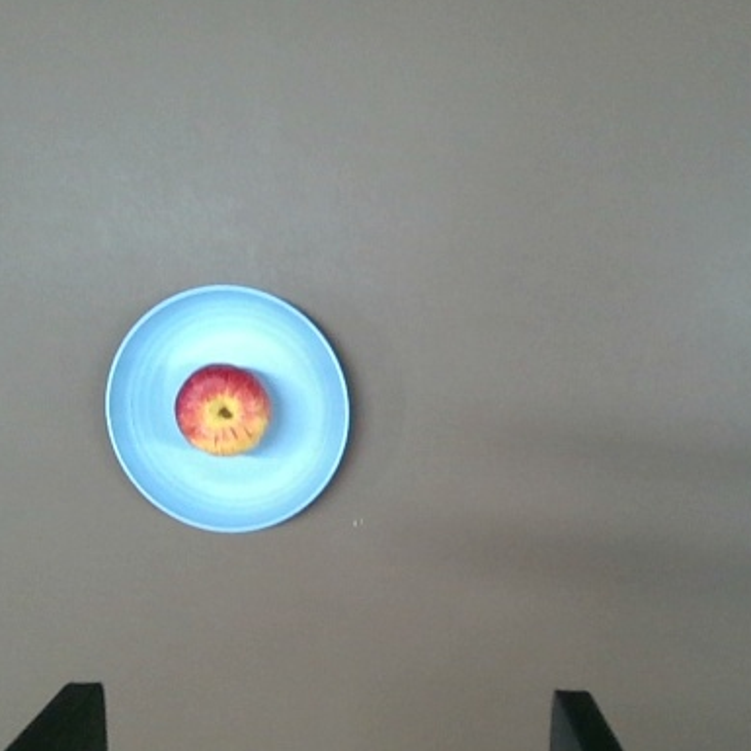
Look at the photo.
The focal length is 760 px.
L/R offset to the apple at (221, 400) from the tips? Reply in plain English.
For the fingers to line up with the apple at (221, 400), the hand should shift 10.5 centimeters left.
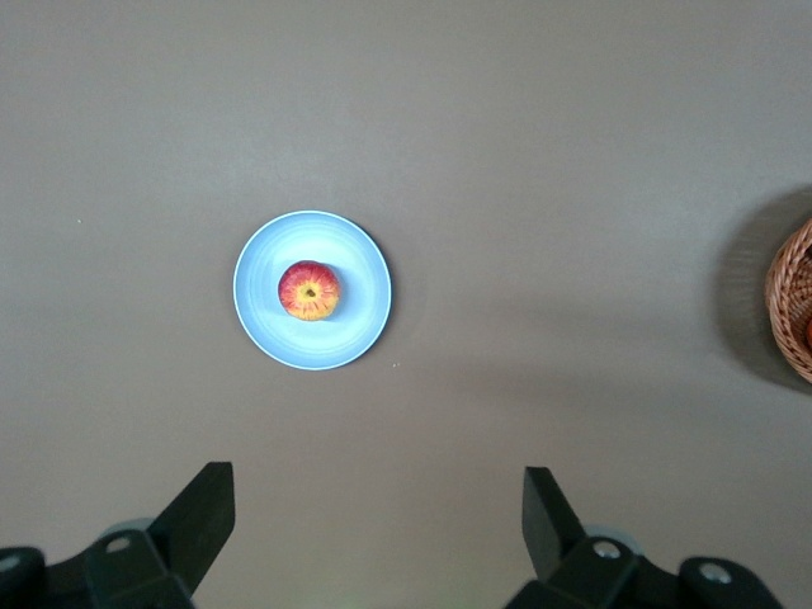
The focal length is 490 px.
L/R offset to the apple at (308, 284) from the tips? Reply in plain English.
For the fingers to line up with the apple at (308, 284), the hand should shift 10.5 centimeters left.
